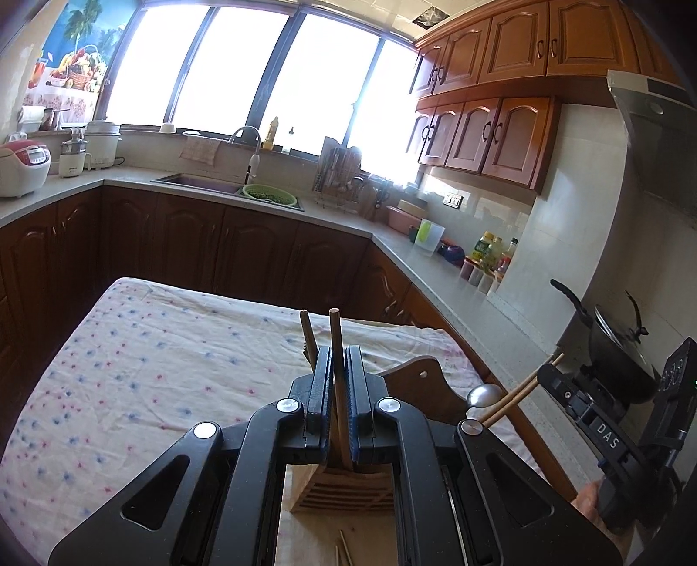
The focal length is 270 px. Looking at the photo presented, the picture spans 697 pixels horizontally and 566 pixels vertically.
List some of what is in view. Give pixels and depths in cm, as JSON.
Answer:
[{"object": "slatted pale-wood utensil holder", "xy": [344, 490], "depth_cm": 16.7}]

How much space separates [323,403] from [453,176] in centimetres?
169.7

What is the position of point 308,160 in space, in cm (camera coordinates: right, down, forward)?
(-17.0, -79.7, 158.0)

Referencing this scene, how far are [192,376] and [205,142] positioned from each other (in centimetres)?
160.0

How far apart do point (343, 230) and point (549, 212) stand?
91.7 cm

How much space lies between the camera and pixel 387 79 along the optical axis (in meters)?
1.563

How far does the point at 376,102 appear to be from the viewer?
1639mm

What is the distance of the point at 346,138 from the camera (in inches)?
67.84

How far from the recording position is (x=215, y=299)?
0.477 metres

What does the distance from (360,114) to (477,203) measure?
1047mm

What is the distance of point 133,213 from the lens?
99.8cm

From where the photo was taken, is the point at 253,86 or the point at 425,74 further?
the point at 253,86

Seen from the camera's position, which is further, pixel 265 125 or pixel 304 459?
pixel 265 125

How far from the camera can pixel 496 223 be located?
3.870 ft

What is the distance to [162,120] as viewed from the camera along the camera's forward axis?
135.8cm

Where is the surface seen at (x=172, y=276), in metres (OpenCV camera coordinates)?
(-0.829, -0.050, 1.195)

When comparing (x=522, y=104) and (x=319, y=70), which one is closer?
(x=522, y=104)

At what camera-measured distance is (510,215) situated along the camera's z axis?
3.591ft
